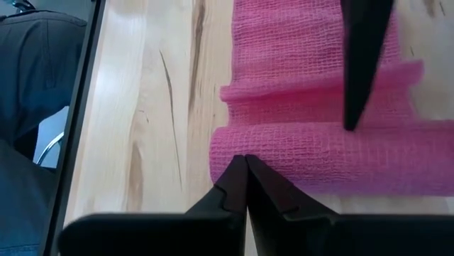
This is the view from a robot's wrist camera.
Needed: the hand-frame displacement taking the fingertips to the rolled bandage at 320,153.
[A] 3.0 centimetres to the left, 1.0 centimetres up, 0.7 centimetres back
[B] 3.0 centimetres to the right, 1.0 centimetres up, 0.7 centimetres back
B
